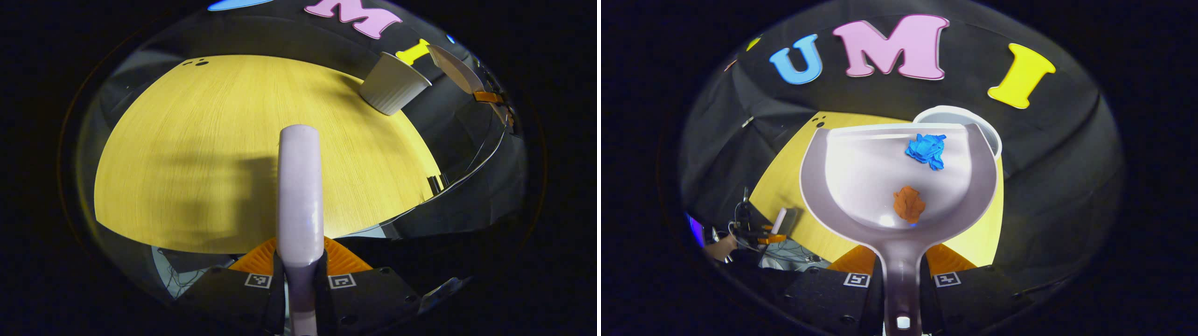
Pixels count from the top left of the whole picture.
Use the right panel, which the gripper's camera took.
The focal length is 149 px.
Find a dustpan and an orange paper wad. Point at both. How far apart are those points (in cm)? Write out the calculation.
Dustpan: at (899, 187), depth ~ 15.5 cm
Orange paper wad: at (908, 204), depth ~ 14.7 cm
Difference in the image plane ~ 2.1 cm
Depth difference = 15.5 - 14.7 = 0.8 cm
Total distance = sqrt(difference in the image plane**2 + depth difference**2) = sqrt(2.1**2 + 0.8**2) = 2.2 cm
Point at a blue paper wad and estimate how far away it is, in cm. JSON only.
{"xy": [927, 150], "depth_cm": 16.0}
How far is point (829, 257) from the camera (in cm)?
37.3
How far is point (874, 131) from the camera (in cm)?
17.1
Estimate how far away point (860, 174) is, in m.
0.160
